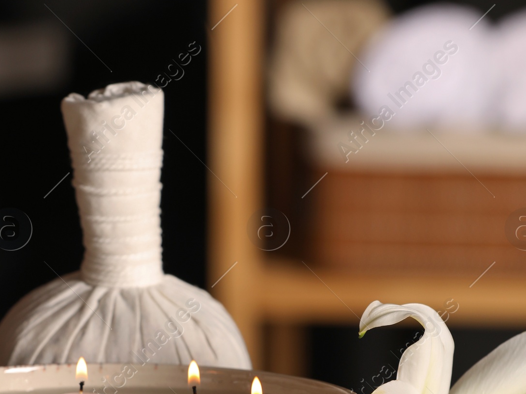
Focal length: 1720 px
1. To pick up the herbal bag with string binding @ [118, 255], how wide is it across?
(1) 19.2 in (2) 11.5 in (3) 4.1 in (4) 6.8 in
3
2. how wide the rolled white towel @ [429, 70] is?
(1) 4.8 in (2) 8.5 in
1
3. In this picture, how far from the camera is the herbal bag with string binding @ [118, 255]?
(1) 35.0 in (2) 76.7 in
1
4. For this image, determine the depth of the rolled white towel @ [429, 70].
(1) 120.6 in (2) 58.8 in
2
